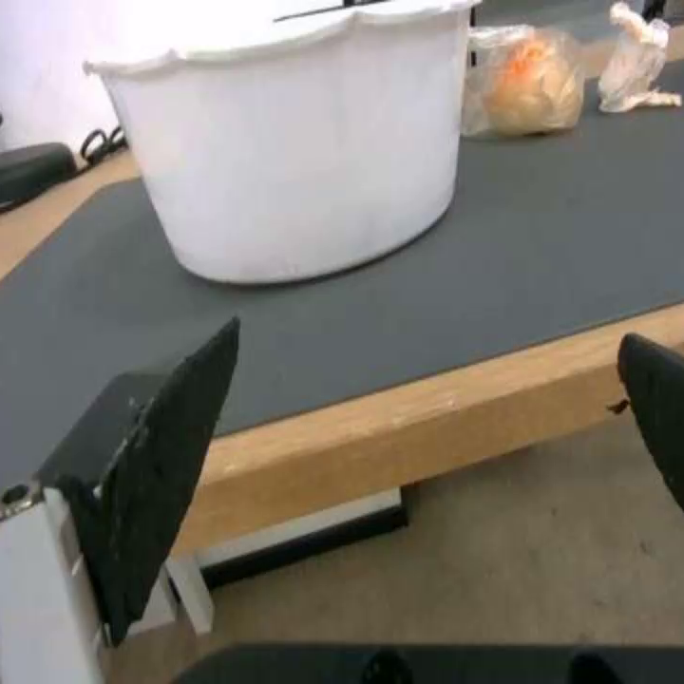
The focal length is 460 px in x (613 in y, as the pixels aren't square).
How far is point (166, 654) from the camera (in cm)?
96.9
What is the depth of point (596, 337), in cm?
18.2
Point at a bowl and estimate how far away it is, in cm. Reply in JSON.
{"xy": [301, 143], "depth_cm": 20.2}
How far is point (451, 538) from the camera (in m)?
1.075
